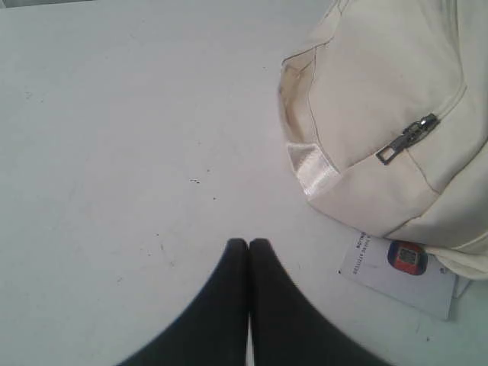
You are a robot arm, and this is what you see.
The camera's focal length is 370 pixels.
How should I move, left or right, to get my gripper in line with the zipper slider?
Answer:
Right.
What forward distance along the gripper's axis separates the fingertips from the zipper slider?
Answer:
12.6 cm.
